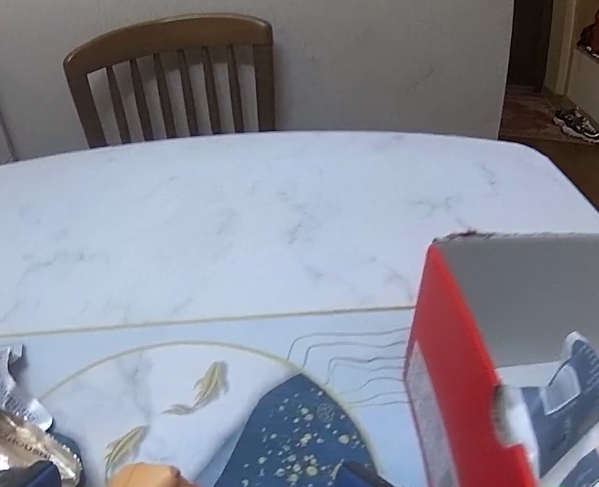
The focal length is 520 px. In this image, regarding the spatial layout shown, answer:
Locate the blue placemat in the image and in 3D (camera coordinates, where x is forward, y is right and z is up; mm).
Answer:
(281, 373), at (330, -11, -84)

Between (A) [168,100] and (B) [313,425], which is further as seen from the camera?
(A) [168,100]

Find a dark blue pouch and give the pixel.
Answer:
[578,388]

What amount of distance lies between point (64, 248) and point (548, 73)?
10.289ft

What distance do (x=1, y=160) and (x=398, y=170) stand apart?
1.027 metres

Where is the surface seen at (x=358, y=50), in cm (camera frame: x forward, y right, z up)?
(116.7, 15.3, 46.1)

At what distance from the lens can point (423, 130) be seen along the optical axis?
4.320ft

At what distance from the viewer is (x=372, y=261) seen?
421mm

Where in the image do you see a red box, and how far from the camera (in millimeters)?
[461,402], 225 millimeters

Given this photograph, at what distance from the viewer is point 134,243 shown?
1.450 feet

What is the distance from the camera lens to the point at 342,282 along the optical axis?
0.400 meters

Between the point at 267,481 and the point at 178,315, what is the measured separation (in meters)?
0.152

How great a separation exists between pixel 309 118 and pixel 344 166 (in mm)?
756

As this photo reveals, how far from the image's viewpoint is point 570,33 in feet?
8.215

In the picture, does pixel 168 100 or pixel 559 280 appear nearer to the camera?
pixel 559 280

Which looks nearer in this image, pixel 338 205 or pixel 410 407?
pixel 410 407

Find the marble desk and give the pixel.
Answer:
[184, 221]

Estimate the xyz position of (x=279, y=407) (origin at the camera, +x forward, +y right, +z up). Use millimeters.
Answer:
(308, -11, -101)

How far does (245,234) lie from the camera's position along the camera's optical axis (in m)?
0.449

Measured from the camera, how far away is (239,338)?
35.4 cm

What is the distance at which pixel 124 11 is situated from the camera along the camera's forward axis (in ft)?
3.419
